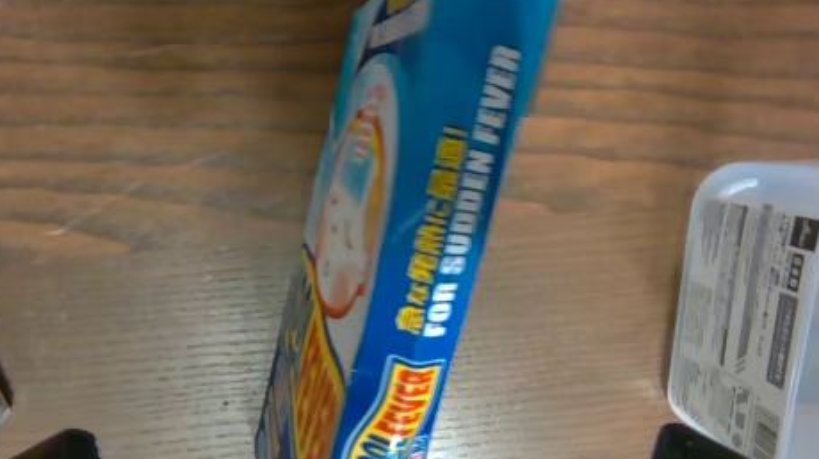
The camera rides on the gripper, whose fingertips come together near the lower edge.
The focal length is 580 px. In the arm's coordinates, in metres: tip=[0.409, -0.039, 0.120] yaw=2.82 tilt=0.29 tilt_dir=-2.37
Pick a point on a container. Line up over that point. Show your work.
Container: pixel (798, 374)
Spot straight below the gripper: (338, 381)
Offset right in the picture ≈ 0.150 m
Offset up in the picture ≈ -0.020 m
Picture right, in the arm's axes = (cos(yaw), sin(yaw)) = (cos(2.82), sin(2.82)) = (-0.949, 0.316)
Picture up, in the arm's axes = (-sin(yaw), cos(yaw)) = (-0.316, -0.949)
Move = offset right · picture right + offset up · picture up = 0.150 · (-0.949, 0.316) + (-0.020) · (-0.316, -0.949) = (-0.136, 0.066) m
Target = tip + move = (0.409, -0.039) + (-0.136, 0.066) = (0.273, 0.027) m
Length of the move = √((-0.136)² + 0.066²) = 0.151 m
Already lined up (within 0.02 m)? 0.151 ≥ 0.02, so no
